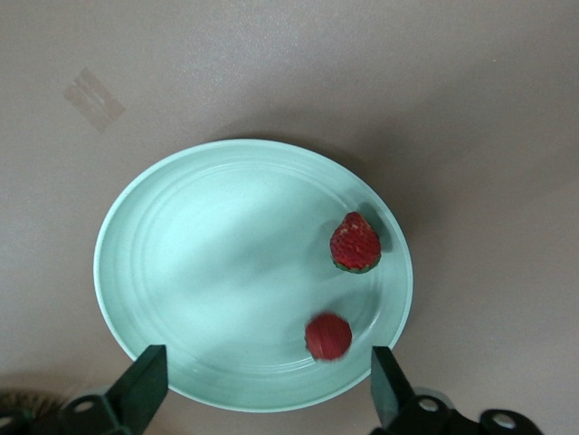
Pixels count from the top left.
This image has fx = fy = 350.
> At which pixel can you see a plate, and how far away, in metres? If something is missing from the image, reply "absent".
column 181, row 272, 0.236 metres
